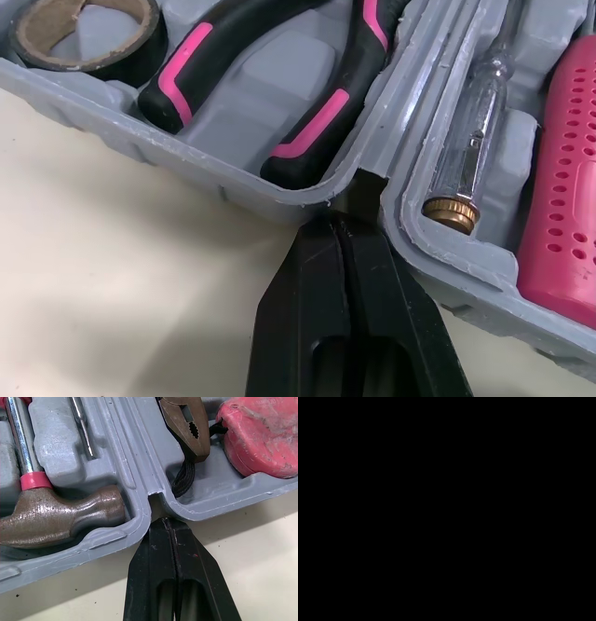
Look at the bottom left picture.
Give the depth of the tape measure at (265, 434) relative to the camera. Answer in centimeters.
About 9.6 cm.
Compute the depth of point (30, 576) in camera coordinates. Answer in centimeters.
About 6.6 cm.
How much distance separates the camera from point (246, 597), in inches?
About 3.7 in.
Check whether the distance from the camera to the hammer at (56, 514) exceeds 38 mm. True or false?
True.
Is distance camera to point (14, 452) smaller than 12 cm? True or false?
True.
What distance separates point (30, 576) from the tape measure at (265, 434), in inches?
About 5.0 in.
